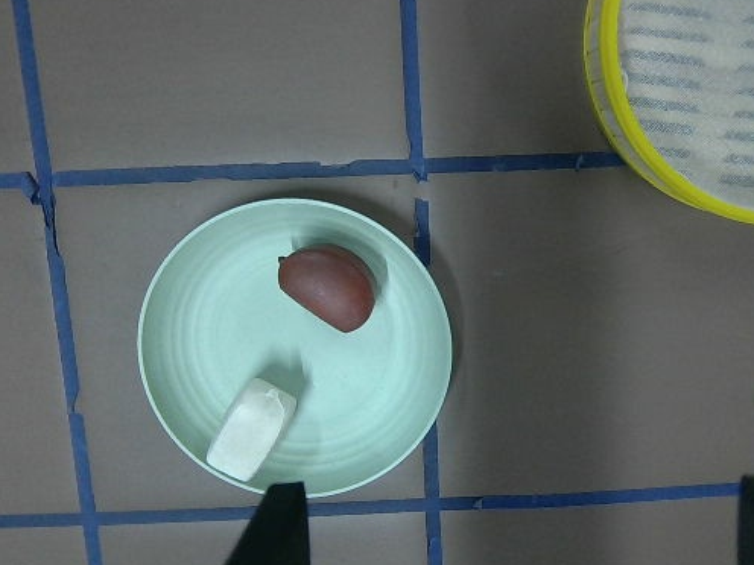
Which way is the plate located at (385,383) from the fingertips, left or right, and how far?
The lateral shift required before the jaws line up with the plate located at (385,383) is 6.8 centimetres to the left.
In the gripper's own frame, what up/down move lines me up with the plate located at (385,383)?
The gripper's vertical error to the plate located at (385,383), expressed in its own frame, is 7.2 centimetres down.
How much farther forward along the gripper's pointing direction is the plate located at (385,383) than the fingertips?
Counting only the direction the gripper points, the plate located at (385,383) is ahead of the jaw tips by 31.5 centimetres.
